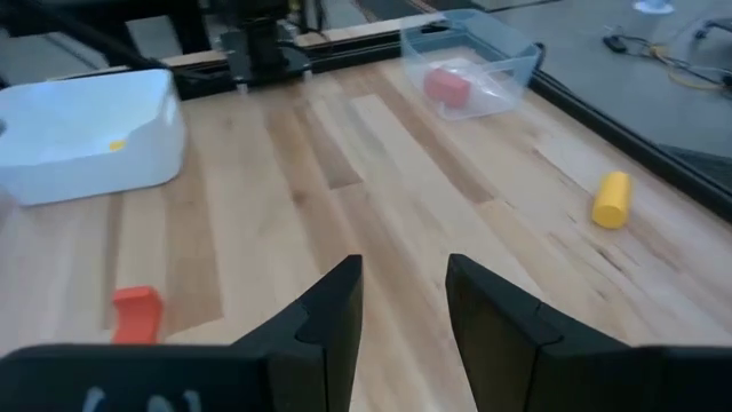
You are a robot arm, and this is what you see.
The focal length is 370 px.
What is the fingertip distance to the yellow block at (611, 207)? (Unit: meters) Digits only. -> 0.338
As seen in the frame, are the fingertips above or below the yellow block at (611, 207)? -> below
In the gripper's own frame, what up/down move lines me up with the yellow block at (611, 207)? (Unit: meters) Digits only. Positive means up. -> -0.069
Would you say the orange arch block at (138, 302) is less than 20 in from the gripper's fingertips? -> yes
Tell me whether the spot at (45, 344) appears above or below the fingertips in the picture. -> below
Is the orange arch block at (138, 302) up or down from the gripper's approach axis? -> down
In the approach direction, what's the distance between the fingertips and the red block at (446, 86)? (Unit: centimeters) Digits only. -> 42.2
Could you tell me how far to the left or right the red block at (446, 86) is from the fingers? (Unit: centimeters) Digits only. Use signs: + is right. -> 8.8
